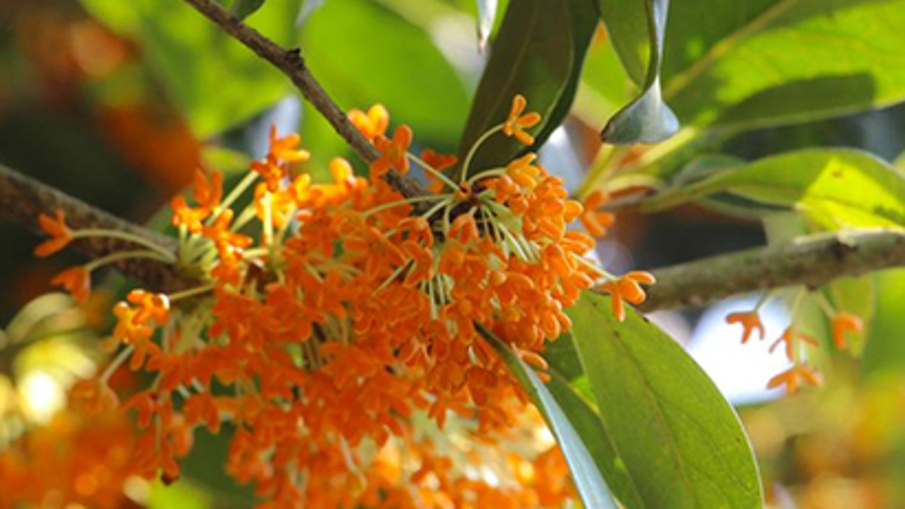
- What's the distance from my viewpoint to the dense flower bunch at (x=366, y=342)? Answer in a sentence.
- From the look of it, the dense flower bunch at (x=366, y=342) is 34.7 cm from the camera.
